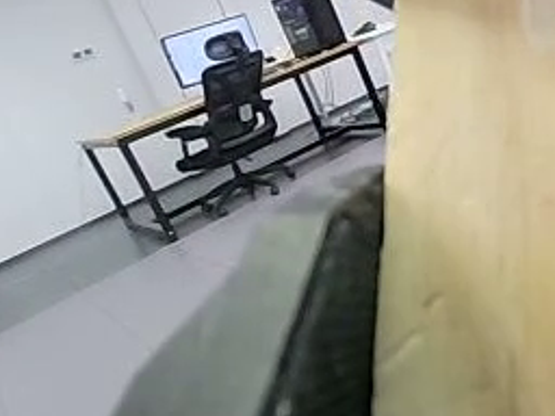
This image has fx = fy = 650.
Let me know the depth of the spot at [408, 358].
7.8 cm
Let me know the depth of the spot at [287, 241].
7.7 cm
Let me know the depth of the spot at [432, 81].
9.2 cm
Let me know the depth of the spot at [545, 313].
7.4 cm
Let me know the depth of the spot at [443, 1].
9.5 cm
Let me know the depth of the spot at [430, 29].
9.4 cm
